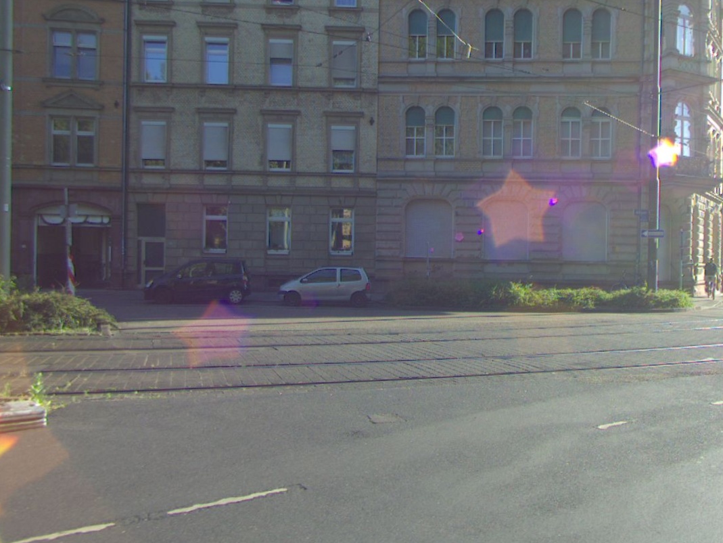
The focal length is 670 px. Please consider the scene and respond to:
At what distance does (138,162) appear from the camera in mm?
29727

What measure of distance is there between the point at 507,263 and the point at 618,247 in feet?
16.0

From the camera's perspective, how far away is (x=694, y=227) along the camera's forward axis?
31625 mm

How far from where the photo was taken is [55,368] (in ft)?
26.4

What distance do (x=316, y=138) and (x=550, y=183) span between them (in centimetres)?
1050

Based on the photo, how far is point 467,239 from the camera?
96.1 ft

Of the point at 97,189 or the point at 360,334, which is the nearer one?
the point at 360,334

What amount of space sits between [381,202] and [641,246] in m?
11.6

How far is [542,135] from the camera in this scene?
2893 centimetres

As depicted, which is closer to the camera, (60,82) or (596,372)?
(596,372)

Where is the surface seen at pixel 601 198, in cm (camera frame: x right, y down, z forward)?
(1062, -312, 2877)

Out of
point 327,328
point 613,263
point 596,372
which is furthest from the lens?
point 613,263

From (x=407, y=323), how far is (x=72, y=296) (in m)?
6.79

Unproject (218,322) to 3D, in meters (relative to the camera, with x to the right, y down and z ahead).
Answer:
(-2.79, 0.95, 13.29)

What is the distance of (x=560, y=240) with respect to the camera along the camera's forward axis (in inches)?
1148

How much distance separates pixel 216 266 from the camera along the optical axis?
23845 millimetres

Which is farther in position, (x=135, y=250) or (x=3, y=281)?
(x=135, y=250)

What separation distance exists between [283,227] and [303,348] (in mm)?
20847

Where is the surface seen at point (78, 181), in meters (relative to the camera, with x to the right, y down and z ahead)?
(-12.17, -3.74, 29.44)

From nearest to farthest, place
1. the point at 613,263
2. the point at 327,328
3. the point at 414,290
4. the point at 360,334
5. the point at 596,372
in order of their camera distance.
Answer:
the point at 596,372
the point at 360,334
the point at 327,328
the point at 414,290
the point at 613,263

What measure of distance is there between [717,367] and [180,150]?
25414 millimetres

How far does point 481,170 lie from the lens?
29.0 metres

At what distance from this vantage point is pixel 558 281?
24463 millimetres
